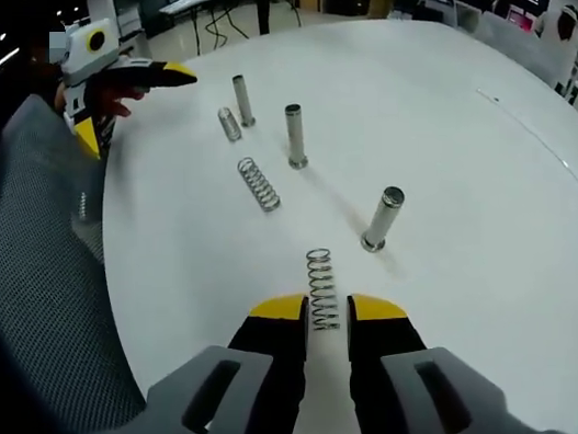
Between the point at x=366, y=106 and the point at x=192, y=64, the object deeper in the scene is the point at x=192, y=64.
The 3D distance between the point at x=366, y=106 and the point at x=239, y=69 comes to 24 cm.
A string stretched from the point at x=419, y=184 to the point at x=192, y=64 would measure 50 cm.
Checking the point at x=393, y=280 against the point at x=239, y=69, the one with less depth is the point at x=393, y=280.
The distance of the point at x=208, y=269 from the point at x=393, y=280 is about 13 cm.
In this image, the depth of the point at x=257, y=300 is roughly 14 cm.
